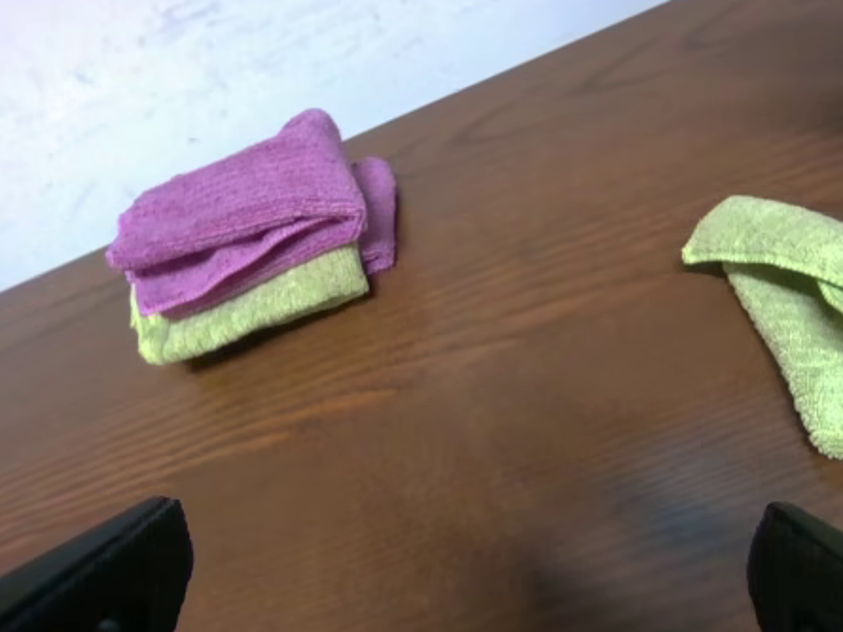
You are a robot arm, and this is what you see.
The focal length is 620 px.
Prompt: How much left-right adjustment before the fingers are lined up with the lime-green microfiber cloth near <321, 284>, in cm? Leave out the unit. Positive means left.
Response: 8.7

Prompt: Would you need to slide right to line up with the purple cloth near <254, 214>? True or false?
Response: false

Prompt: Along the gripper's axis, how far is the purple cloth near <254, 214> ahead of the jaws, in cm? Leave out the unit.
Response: 27.3

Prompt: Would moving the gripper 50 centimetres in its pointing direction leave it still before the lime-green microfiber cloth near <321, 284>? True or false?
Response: false

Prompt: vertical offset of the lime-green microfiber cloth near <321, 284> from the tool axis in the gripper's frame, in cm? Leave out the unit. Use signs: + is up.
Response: -7.8

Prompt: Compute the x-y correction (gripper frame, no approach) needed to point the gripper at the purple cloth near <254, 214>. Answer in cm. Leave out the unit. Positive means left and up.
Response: 12.1, -3.3

